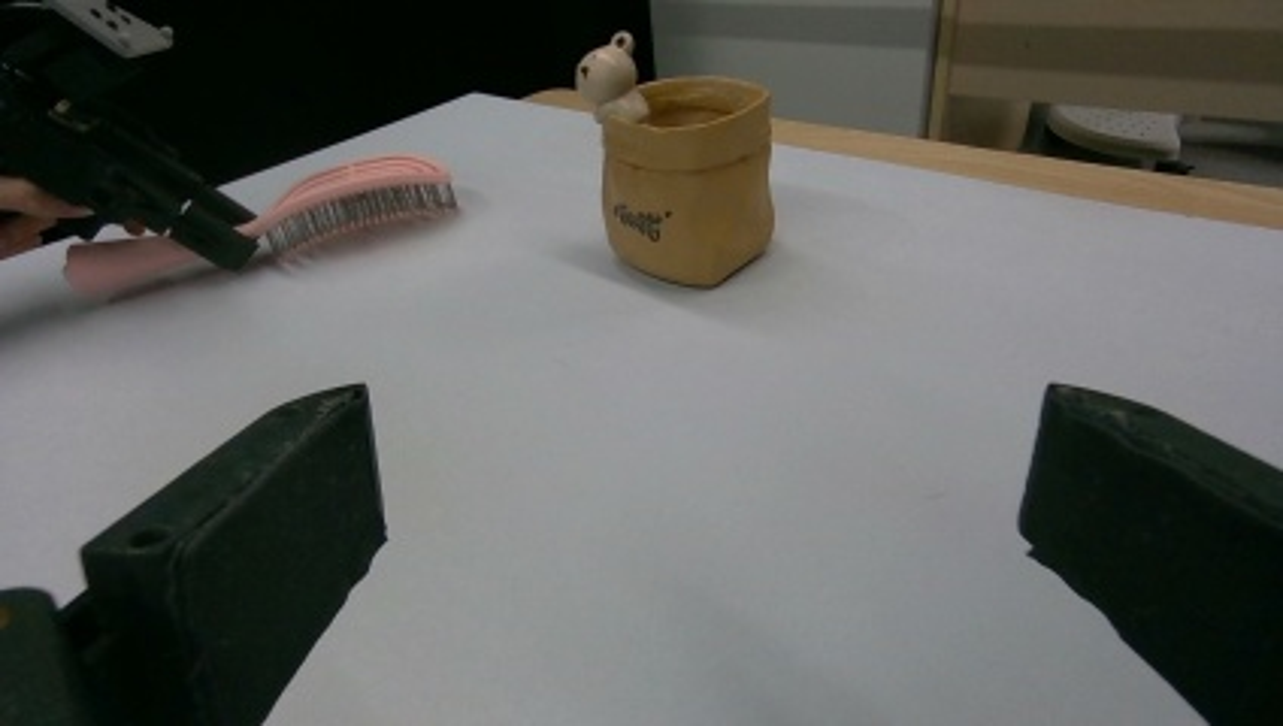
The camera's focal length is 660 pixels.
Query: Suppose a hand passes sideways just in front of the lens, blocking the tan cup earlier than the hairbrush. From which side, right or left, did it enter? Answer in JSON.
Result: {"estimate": "right"}
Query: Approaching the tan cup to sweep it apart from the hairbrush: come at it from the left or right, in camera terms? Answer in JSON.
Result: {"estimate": "left"}
